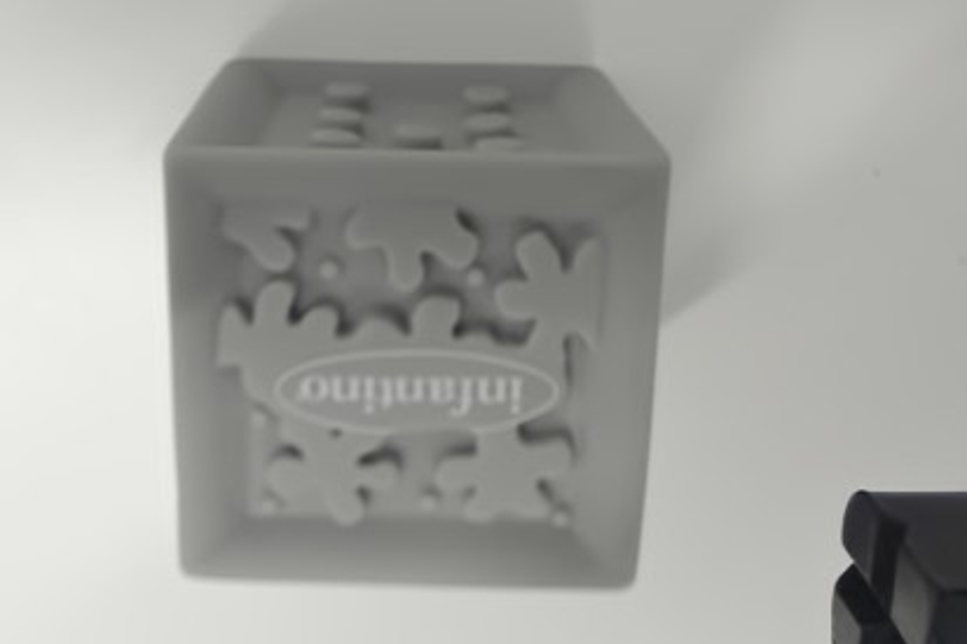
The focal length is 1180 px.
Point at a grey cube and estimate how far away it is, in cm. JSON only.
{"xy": [413, 247], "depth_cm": 13.2}
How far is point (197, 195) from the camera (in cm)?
12.9
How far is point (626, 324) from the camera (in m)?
0.135
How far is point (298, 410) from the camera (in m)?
0.137
